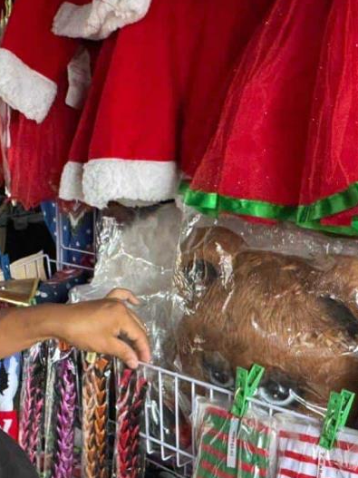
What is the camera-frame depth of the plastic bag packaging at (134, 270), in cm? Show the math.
Opposite edges: (174, 203), (157, 358)
Real span parallel to the image plane ≈ 27.9 cm
Apparent span = √((174 - 157)² + (358 - 203)²) = 156 px
Focal length ≈ 700 px
Distance = focal length · real span / apparent span = 700 · 27.9 / 156 = 125.2 cm
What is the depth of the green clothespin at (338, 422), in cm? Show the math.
Opposite edges: (345, 389), (325, 449)
Real span parallel to the image plane ≈ 7.1 cm
Apparent span = √((345 - 325)² + (449 - 389)²) = 63 px
Distance = focal length · real span / apparent span = 700 · 7.1 / 63 = 78.9 cm
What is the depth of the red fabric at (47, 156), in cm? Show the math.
Opposite edges: (61, 90), (28, 208)
Real span parallel to the image plane ≈ 24.7 cm
Apparent span = √((61 - 28)² + (208 - 90)²) = 123 px
Distance = focal length · real span / apparent span = 700 · 24.7 / 123 = 140.6 cm
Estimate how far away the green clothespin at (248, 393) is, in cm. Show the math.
Opposite edges: (254, 363), (235, 416)
Real span parallel to the image plane ≈ 7.1 cm
Apparent span = √((254 - 235)² + (416 - 363)²) = 56 px
Distance = focal length · real span / apparent span = 700 · 7.1 / 56 = 88.8 cm
